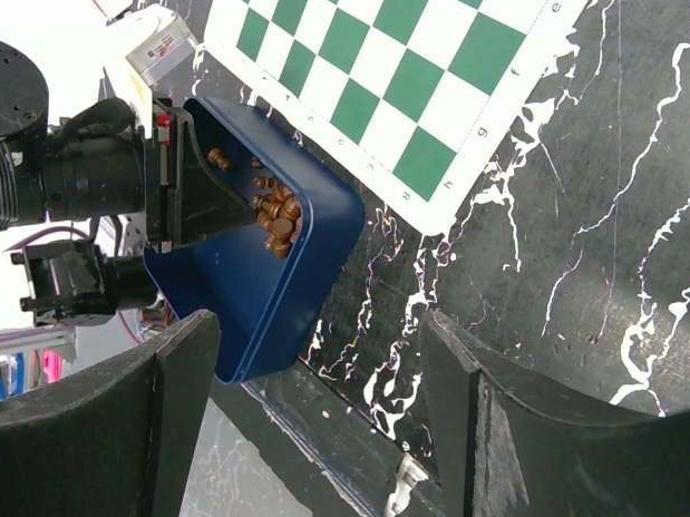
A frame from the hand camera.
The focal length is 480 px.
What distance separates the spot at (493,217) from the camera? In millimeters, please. ~290 millimeters.
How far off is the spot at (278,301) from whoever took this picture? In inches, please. ~13.7 inches.
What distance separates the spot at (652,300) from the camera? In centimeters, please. ~23.6 centimeters.
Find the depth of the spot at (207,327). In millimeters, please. ~139 millimeters.
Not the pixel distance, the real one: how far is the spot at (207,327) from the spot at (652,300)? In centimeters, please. ~21.4 centimeters.
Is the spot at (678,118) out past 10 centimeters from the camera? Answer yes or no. Yes.
